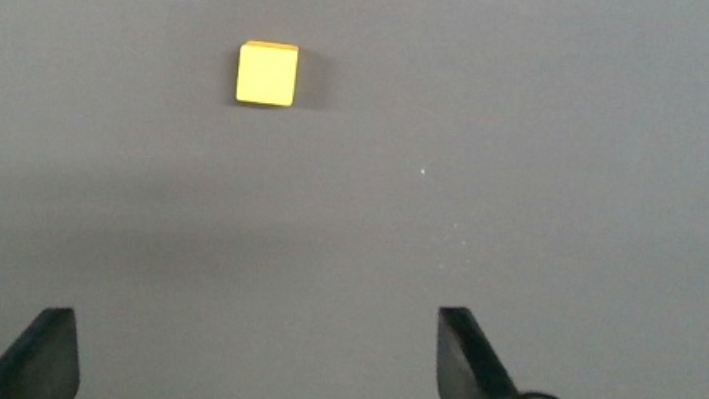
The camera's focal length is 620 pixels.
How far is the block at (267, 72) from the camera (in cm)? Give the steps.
True span ≈ 5.4 cm
Edge pixels: (264, 104), (270, 44)
Apparent span = √((270 − 264)² + (104 − 44)²) = 60 px
Depth = focal length × true span / apparent span = 620 × 5.4 / 60 = 55.8 cm
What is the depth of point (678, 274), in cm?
61.2
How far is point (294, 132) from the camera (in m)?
0.607
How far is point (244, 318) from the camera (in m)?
0.641
